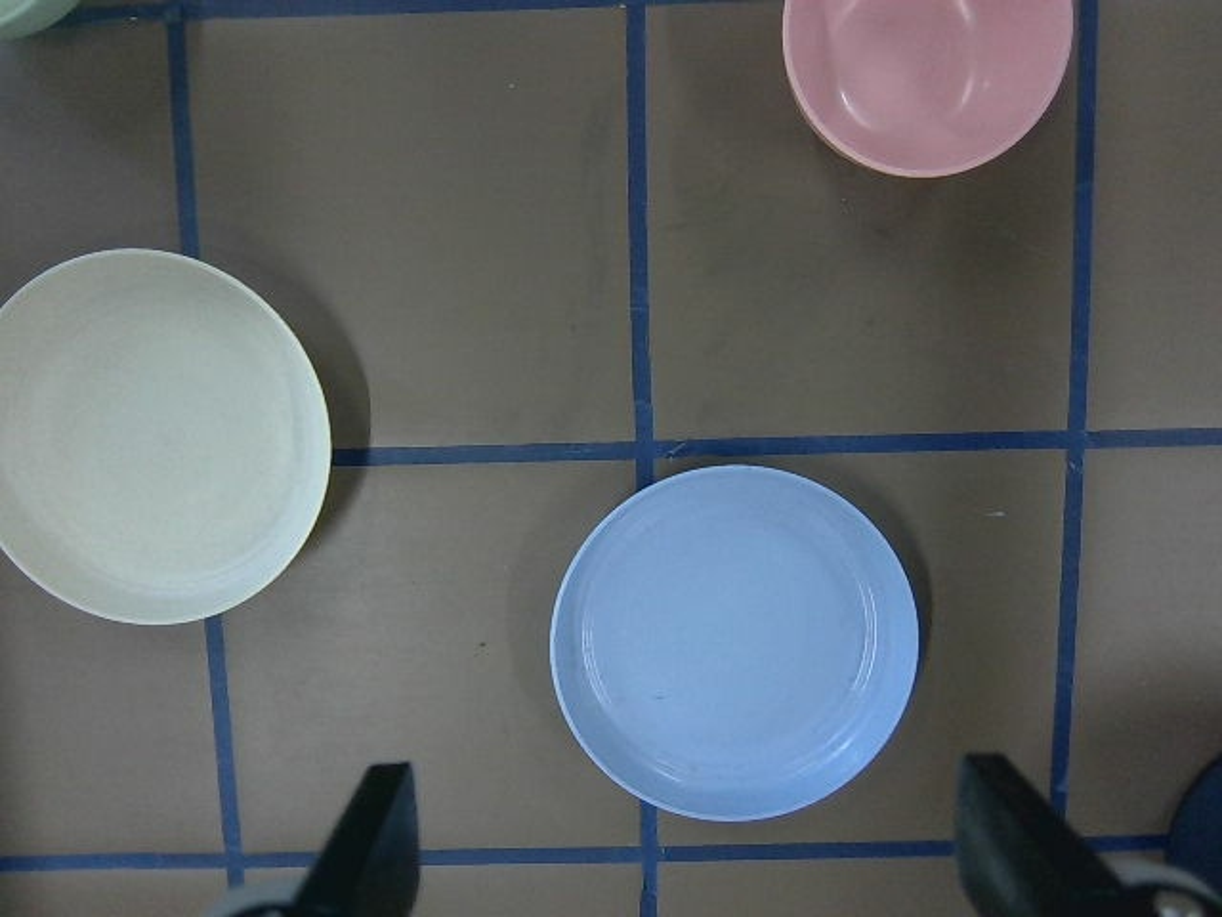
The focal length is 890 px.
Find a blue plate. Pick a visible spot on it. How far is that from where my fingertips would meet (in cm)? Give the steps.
Where the fingertips would meet: pixel (680, 778), depth ≈ 16.0 cm
Blue plate: pixel (737, 642), depth ≈ 50.4 cm
Ahead = object depth - fingertip depth = 50.4 - 16.0 = 34.4 cm
Right of the fingertips ≈ 5.8 cm
Down from the fingertips ≈ 4.7 cm
Straight-line distance = √(ahead² + right² + down²) = √(34.4² + 5.8² + 4.7²) = 35.2 cm
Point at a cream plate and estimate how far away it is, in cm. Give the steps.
Pixel: (155, 434)
Edges: (166, 253), (166, 625)
Span in the image = 625 - 253 = 372 px
True span ≈ 20.0 cm
Depth = focal length × true span / span in the image = 890 × 20.0 / 372 = 47.8 cm
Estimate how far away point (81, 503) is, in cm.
49.4
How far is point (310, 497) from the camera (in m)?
0.479
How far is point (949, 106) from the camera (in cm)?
46.0
